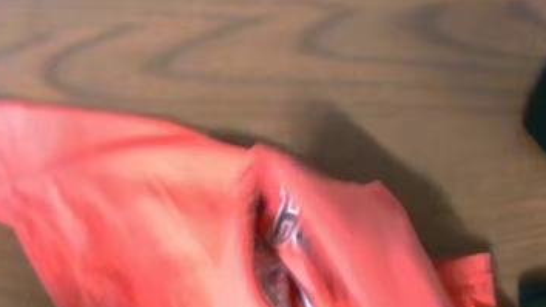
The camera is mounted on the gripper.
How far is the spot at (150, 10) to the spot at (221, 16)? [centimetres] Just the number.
6.9
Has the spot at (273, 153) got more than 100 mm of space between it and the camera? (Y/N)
Y
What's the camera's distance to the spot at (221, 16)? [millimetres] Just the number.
452
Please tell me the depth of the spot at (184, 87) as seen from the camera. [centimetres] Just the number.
43.9
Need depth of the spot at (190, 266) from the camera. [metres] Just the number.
0.386
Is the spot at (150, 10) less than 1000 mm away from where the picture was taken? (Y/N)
Y
